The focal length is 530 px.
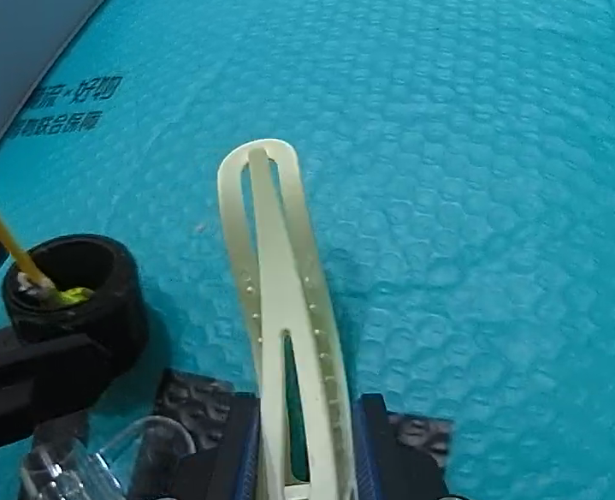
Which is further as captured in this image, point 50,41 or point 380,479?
point 50,41

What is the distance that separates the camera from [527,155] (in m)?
0.149

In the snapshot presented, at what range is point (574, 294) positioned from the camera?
0.126 metres

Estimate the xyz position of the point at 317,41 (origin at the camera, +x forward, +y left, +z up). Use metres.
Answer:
(0.199, -0.004, 0.083)

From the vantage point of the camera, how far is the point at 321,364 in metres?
0.117

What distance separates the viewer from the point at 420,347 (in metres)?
0.133

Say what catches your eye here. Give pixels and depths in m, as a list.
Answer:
- cream hair clip (288,372): 0.118 m

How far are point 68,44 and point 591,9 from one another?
0.865 ft

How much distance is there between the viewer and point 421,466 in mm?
91

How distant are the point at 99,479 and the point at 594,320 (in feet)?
0.480

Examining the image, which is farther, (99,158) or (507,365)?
(99,158)

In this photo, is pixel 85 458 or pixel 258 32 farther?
pixel 258 32

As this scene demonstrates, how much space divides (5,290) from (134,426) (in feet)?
0.181

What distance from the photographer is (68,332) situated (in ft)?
0.413

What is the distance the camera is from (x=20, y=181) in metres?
0.214

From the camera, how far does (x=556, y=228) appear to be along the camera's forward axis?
0.136 meters

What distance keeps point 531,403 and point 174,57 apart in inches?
7.81

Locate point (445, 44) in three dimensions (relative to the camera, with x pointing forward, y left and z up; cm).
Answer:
(17.9, -5.1, 7.6)
